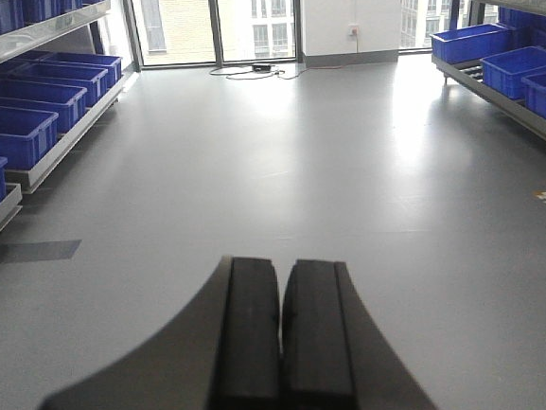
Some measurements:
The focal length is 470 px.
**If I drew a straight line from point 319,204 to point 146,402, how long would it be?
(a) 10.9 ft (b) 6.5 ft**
b

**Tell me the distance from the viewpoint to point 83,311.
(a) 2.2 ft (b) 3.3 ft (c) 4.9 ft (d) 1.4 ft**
c

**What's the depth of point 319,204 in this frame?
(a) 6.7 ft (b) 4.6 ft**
a

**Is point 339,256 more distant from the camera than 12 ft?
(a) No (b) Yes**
a

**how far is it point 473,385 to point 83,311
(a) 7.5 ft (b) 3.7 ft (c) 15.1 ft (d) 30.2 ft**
b

